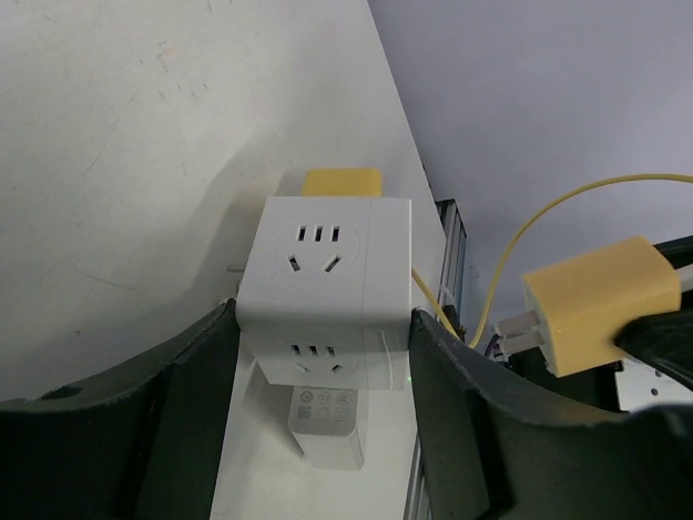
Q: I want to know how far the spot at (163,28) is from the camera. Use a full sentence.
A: The camera is separated from the spot at (163,28) by 0.173 m.
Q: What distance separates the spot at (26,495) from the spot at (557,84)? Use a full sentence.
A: Going straight from the spot at (26,495) to the spot at (557,84) covers 0.576 m.
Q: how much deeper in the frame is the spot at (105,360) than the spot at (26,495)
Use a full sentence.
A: The spot at (105,360) is more remote from the camera than the spot at (26,495) by 0.099 m.
